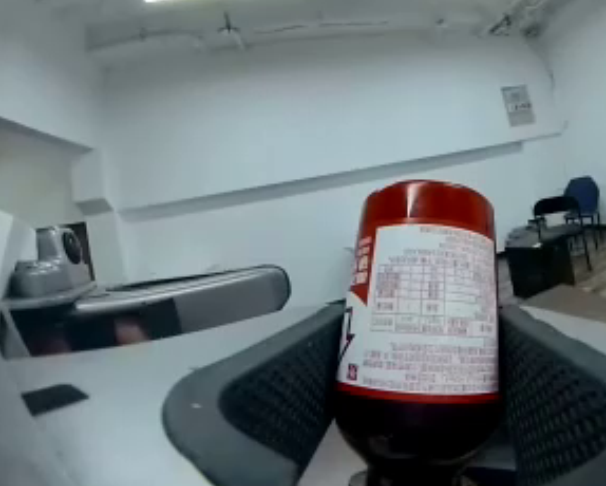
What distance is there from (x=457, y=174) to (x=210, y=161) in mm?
3057

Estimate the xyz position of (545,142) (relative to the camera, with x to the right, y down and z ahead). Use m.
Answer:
(3.349, -1.290, 3.451)

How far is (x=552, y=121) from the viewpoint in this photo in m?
3.359

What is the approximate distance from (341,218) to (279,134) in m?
1.240

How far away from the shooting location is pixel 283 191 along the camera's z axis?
3883 millimetres

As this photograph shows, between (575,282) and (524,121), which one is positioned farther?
(524,121)

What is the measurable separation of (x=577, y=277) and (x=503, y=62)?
312.6 centimetres

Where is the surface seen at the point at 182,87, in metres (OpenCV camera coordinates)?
(-1.592, -1.802, 3.807)

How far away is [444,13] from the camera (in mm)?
2963

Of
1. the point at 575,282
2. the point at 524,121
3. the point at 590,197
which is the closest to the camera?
the point at 575,282

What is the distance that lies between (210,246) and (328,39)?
2917 millimetres

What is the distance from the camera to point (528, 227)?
350.4cm

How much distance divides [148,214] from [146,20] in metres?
2.248

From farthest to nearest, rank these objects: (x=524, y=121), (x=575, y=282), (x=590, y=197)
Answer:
1. (x=524, y=121)
2. (x=590, y=197)
3. (x=575, y=282)

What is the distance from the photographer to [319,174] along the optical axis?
12.415 feet

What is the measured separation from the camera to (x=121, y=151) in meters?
3.965

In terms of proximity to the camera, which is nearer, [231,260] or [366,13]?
[366,13]

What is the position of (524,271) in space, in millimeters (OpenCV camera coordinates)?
(1884, 351, 2410)

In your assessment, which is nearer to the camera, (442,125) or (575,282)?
(575,282)

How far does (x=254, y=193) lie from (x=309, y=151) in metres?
0.815

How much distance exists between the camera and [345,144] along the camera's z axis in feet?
12.179

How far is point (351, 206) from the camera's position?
3.835m

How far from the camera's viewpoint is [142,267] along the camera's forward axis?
4.156m
